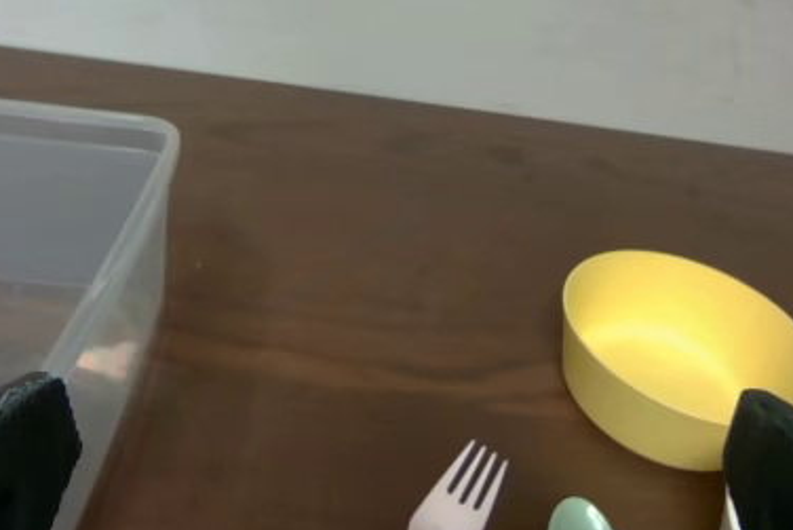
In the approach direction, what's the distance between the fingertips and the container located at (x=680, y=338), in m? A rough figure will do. 0.24 metres.
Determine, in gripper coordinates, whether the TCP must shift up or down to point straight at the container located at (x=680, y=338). Down.
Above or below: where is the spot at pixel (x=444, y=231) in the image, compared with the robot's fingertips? Above.
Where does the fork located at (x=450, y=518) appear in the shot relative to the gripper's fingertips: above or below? Below.
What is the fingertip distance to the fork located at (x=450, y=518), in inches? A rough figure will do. 8 inches.
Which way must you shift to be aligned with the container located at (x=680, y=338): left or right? Right.
